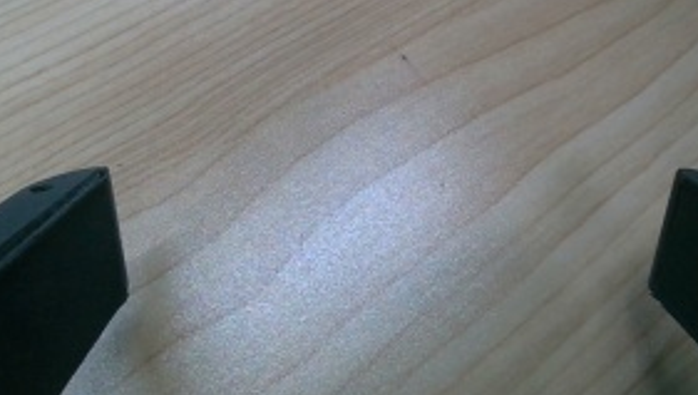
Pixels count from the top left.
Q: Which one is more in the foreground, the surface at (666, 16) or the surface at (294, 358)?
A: the surface at (294, 358)
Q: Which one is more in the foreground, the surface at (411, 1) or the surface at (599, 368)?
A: the surface at (599, 368)
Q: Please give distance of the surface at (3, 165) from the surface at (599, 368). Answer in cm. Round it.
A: 13 centimeters
